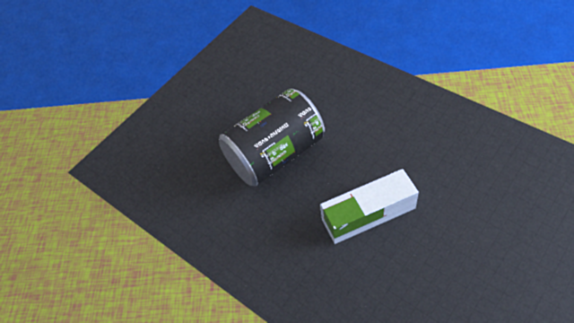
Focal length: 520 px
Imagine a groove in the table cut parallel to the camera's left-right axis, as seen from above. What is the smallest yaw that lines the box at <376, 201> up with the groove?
23°
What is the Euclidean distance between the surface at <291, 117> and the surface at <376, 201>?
136 millimetres
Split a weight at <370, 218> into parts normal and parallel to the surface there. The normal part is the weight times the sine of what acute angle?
1°
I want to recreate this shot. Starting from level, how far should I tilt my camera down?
55°
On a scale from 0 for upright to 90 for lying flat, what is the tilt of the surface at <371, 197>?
90°
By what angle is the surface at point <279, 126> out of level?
27°
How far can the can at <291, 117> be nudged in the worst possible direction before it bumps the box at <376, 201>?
73 millimetres
